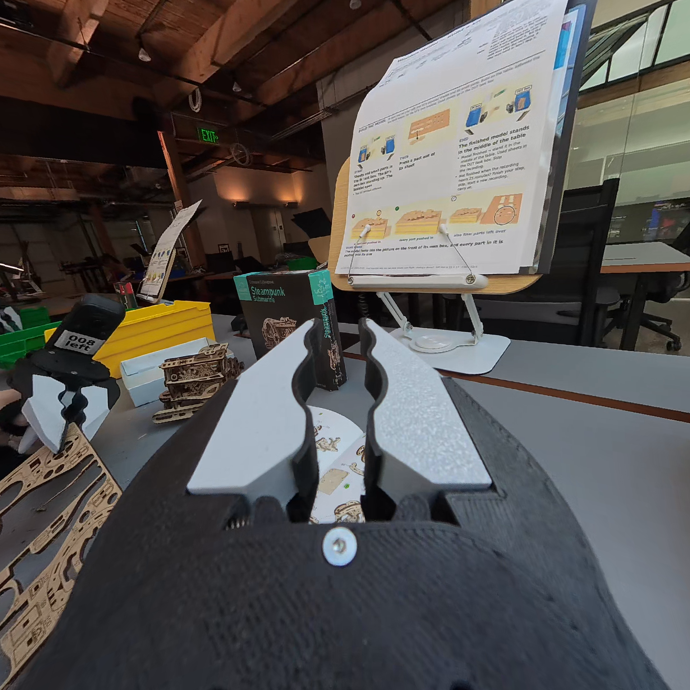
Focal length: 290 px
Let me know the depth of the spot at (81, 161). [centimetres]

Estimated at 391.7 centimetres.

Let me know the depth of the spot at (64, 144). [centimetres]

Estimated at 375.2 centimetres.

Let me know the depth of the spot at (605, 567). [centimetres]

Estimated at 17.6 centimetres.

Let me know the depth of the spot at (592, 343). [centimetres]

Estimated at 109.1 centimetres.

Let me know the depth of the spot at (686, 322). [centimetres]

Estimated at 226.9 centimetres.

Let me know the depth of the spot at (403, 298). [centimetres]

Estimated at 345.6 centimetres.

